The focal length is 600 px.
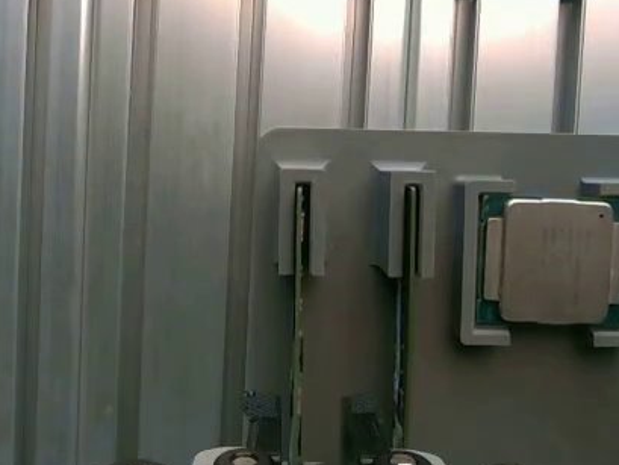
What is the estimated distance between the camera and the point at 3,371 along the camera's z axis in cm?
22.5

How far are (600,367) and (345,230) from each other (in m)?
0.108

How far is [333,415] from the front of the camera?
8.83 inches

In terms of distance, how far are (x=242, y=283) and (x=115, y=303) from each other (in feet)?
0.160

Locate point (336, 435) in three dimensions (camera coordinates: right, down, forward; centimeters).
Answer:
(1.0, 7.4, 22.5)

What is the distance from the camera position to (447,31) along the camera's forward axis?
0.221 metres

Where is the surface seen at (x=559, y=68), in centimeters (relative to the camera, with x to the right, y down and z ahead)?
(9.5, -6.3, 22.7)

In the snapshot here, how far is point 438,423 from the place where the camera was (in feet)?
0.745

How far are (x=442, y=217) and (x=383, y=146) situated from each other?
0.033m

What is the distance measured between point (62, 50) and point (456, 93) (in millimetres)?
149

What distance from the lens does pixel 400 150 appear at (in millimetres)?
218

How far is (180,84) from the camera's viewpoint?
0.218m

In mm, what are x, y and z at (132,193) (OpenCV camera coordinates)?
(-67, -15, 221)

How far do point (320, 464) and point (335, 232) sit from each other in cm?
8.5

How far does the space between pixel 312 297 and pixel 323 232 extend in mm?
34

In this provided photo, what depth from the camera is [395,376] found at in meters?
0.215

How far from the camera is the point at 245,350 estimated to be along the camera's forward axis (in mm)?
228

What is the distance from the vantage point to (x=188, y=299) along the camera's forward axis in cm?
22.5
